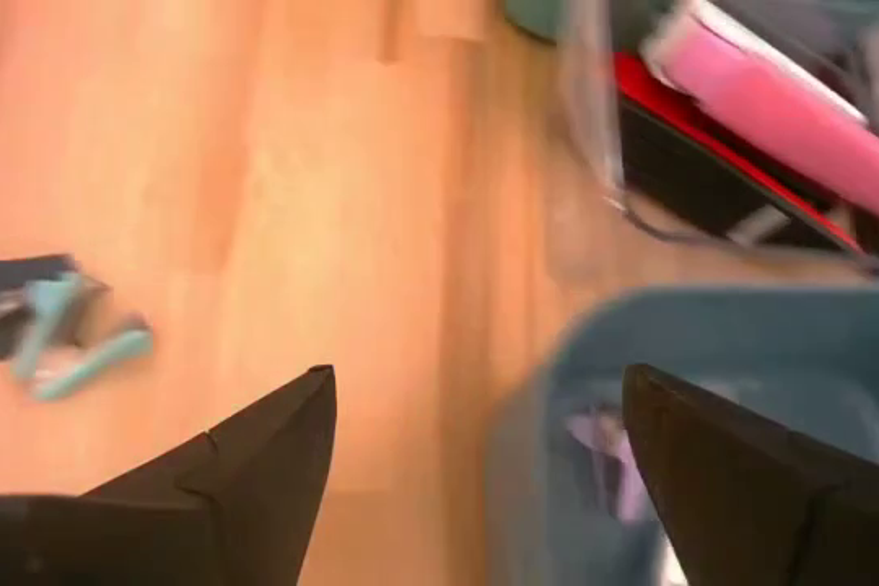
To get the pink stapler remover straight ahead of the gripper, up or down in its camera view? Up
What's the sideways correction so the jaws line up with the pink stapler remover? Right: 0.122 meters
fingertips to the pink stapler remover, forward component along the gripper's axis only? Roughly 0.183 meters
